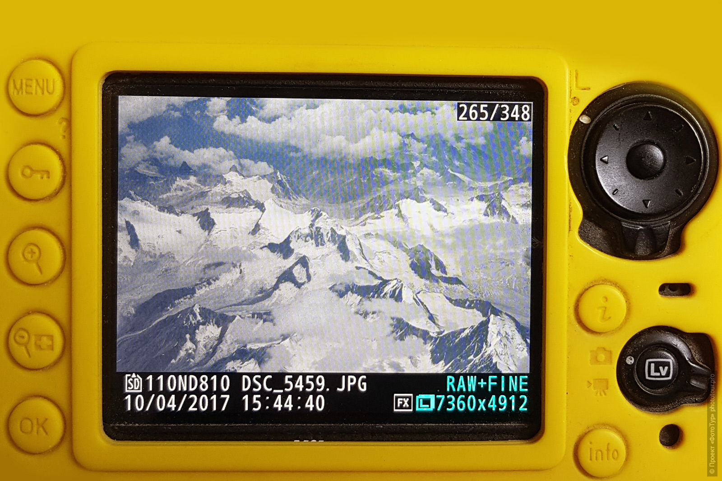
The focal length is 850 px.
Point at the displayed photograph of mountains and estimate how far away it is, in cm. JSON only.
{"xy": [321, 237], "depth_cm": 13.4}
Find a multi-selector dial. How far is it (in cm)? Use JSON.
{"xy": [641, 169], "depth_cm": 13.2}
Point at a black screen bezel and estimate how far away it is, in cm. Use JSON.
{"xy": [321, 91], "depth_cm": 13.3}
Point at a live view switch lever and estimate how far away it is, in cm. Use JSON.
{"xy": [666, 368], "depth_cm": 13.3}
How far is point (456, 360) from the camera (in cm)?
13.4
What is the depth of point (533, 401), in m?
0.13
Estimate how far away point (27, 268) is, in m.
0.13
